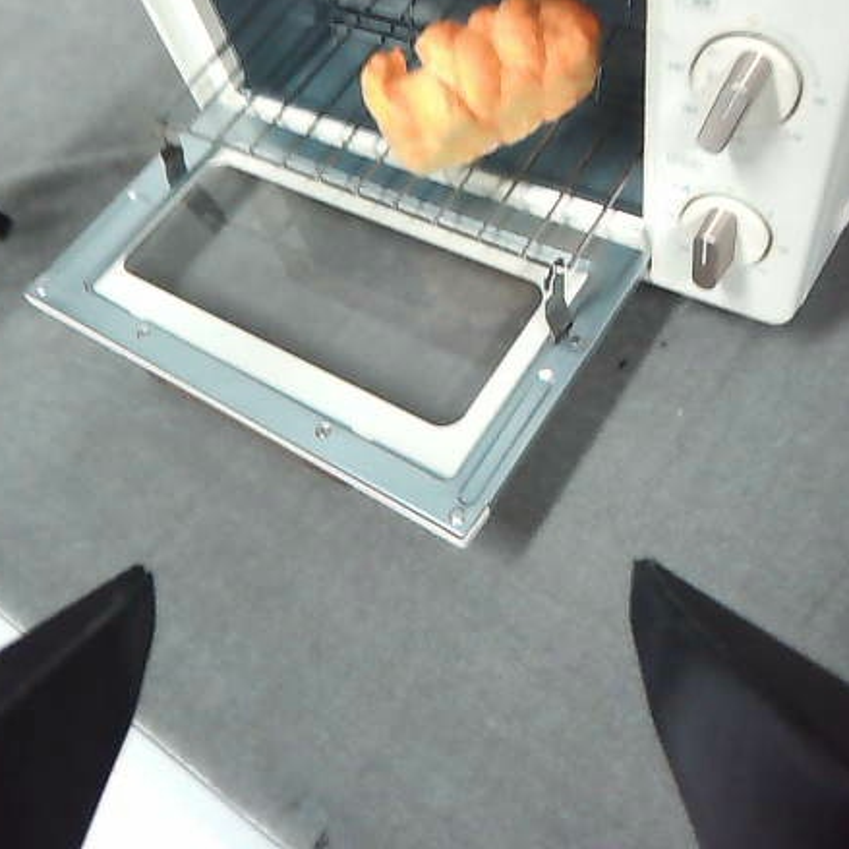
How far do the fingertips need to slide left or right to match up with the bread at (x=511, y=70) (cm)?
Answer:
5.0 centimetres right
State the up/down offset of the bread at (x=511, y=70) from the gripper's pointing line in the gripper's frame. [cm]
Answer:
6.1 centimetres up
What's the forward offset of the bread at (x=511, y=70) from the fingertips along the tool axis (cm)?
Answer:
~28.5 centimetres
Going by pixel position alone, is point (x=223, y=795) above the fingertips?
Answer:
no
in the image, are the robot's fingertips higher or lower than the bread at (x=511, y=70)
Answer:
lower
